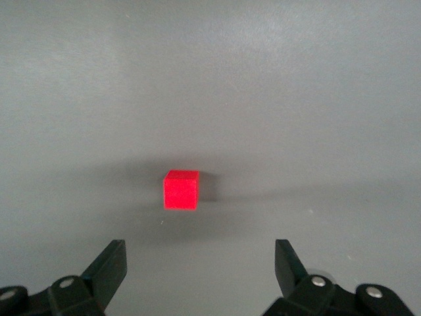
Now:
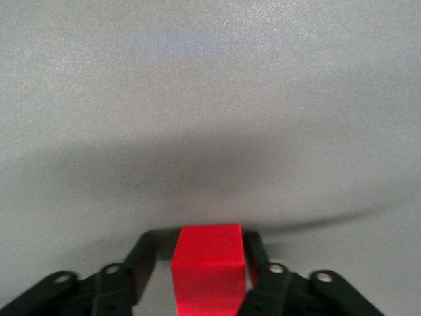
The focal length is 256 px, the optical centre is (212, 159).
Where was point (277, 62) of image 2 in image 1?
[216, 97]
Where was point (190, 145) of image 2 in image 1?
[174, 131]
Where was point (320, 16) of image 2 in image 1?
[235, 80]
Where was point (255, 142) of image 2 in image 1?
[205, 133]
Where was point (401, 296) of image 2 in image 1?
[274, 217]
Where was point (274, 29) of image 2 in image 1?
[215, 83]
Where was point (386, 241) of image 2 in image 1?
[266, 187]
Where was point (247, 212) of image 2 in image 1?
[199, 166]
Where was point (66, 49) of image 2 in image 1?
[122, 83]
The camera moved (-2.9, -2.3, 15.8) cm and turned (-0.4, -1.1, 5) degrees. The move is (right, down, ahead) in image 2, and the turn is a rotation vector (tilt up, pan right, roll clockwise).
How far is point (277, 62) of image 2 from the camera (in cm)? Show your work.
Same point in image 1: (216, 97)
Lens distortion: small
Corrected for the turn = (216, 97) rotated by (0.4, 1.1, -5) degrees = (215, 95)
Shift in x = 215 - 277 = -62 px
Pixels from centre = 215 - 212 = 3 px
Depth = (focal length * move right - pixels from centre * move ahead) / shift = (256 * (-2.9) - 3 * 15.8) / (-62) = (-742.4 - 47.4) / (-62) = -789.8 / (-62) = 12.7 cm
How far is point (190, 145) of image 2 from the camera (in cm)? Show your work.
Same point in image 1: (174, 131)
Lens distortion: small
Corrected for the turn = (174, 131) rotated by (0.4, 1.1, -5) degrees = (177, 132)
Shift in x = 177 - 190 = -13 px
Pixels from centre = 177 - 212 = -35 px
Depth = (focal length * move right - pixels from centre * move ahead) / shift = (256 * (-2.9) - (-35) * 15.8) / (-13) = (-742.4 - (-553)) / (-13) = -189.4 / (-13) = 14.6 cm
